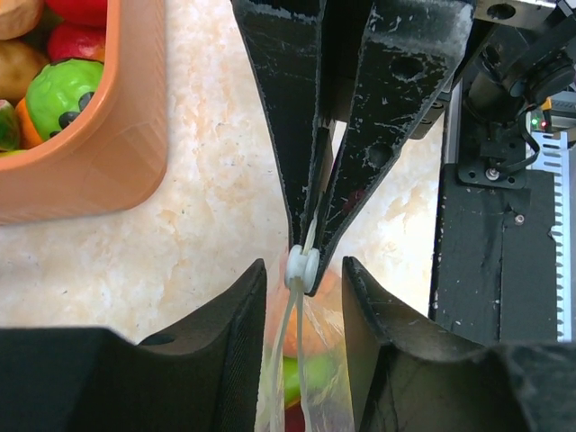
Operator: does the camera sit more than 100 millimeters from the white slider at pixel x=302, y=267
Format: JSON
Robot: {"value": true}
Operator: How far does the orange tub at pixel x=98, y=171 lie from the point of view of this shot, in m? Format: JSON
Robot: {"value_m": 0.313}
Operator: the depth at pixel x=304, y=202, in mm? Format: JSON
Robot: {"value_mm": 136}
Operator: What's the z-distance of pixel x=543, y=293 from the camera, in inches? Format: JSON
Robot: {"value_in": 14.2}
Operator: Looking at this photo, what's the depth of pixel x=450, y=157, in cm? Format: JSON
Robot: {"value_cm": 41.1}
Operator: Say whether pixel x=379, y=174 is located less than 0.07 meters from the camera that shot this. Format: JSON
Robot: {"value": false}
